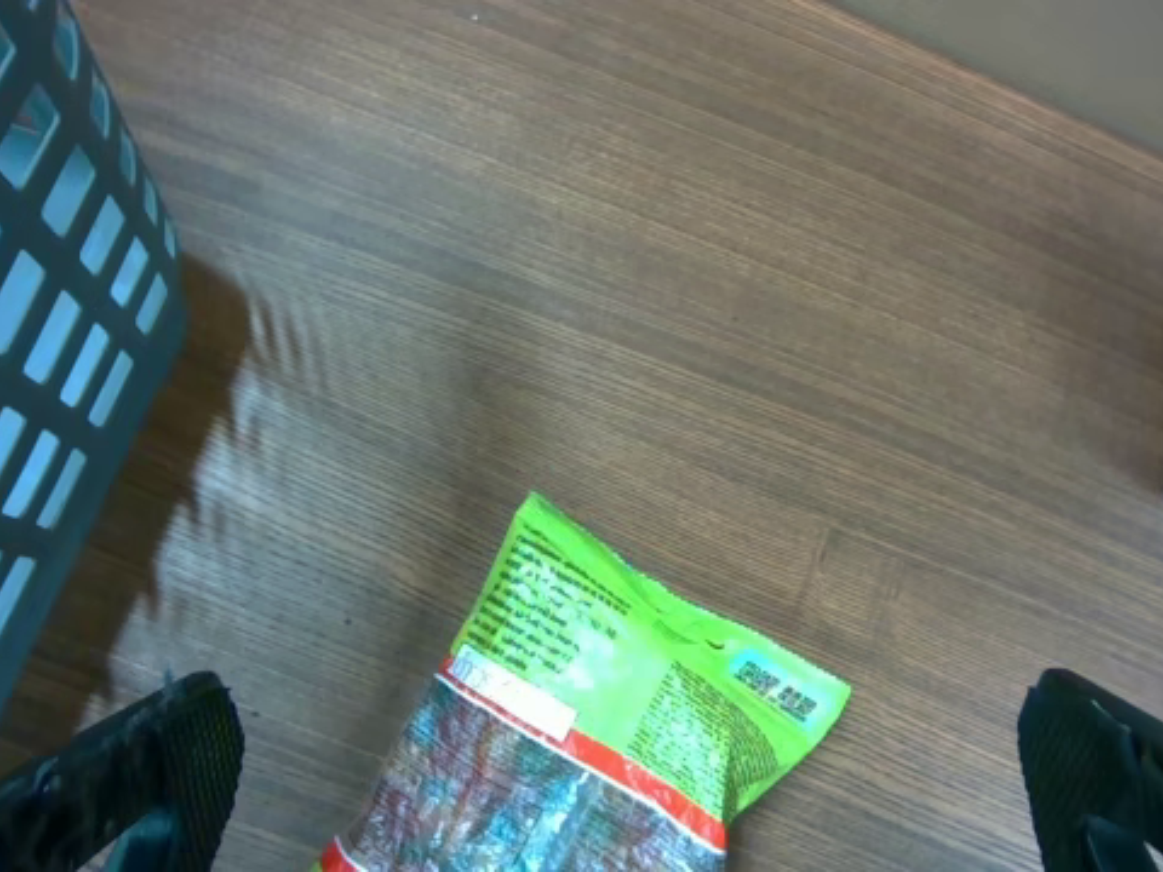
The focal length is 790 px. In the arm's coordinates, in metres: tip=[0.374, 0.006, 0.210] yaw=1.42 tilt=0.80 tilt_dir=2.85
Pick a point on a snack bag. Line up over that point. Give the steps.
Snack bag: at (619, 715)
Where the gripper would land: (549, 711)
Gap right in the image: about 0.023 m
Gap up in the image: about 0.000 m
Image right, in the arm's axes = (cos(yaw), sin(yaw)) = (cos(1.42), sin(1.42)) = (0.150, 0.989)
Image up, in the arm's axes = (-sin(yaw), cos(yaw)) = (-0.989, 0.150)
Move = gap right * image right + gap up * image up = 0.023 * (0.150, 0.989) + 0.000 * (-0.989, 0.150) = (0.003, 0.023) m
Target = tip + move = (0.374, 0.006) + (0.003, 0.023) = (0.377, 0.029) m
Length of the move = sqrt(0.003^2 + 0.023^2) = 0.023 m
Lined up already (within 0.02 m)? 0.023 >= 0.02, so no
